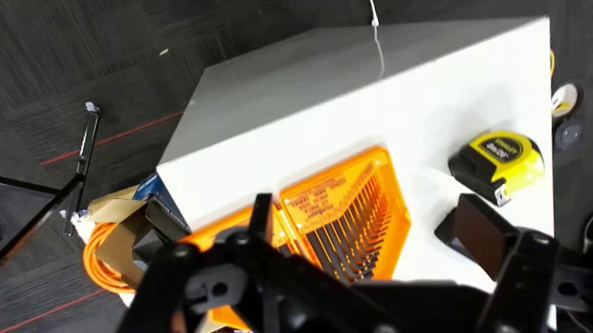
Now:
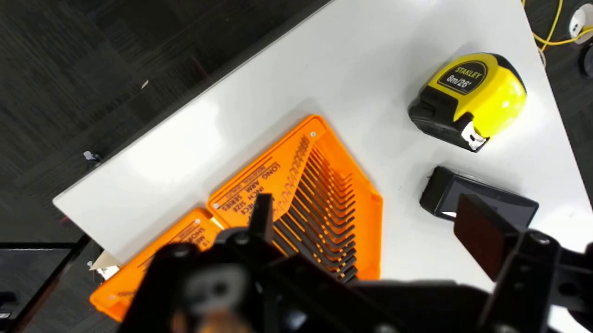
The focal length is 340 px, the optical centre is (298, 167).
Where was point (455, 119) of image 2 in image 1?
[492, 180]
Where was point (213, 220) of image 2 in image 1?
[281, 212]
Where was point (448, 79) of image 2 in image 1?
[488, 146]
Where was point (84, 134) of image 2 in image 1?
[89, 85]
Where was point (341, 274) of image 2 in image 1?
[361, 275]
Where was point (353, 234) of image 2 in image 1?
[380, 246]
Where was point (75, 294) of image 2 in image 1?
[38, 240]
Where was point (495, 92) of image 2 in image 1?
[526, 168]
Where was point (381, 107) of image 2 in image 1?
[429, 152]
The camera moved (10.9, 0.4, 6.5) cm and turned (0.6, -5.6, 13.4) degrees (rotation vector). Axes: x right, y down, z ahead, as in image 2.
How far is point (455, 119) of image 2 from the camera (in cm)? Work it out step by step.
Same point in image 1: (492, 180)
Lens distortion: small
Corrected for the turn = (492, 180) rotated by (-0.6, 5.6, -13.4) degrees = (536, 132)
Shift in x = 536 - 455 = 81 px
Pixels from centre = 536 - 298 = 238 px
Depth = (focal length * move right - pixels from centre * move ahead) / shift = (340 * 10.9 - 238 * 6.5) / 81 = (3706 - 1547) / 81 = 2159 / 81 = 26.7 cm
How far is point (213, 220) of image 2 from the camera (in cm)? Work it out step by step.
Same point in image 1: (281, 212)
Lens distortion: small
Corrected for the turn = (281, 212) rotated by (-0.6, 5.6, -13.4) degrees = (325, 215)
Shift in x = 325 - 213 = 112 px
Pixels from centre = 325 - 298 = 27 px
Depth = (focal length * move right - pixels from centre * move ahead) / shift = (340 * 10.9 - 27 * 6.5) / 112 = (3706 - 175.5) / 112 = 3530.5 / 112 = 31.5 cm
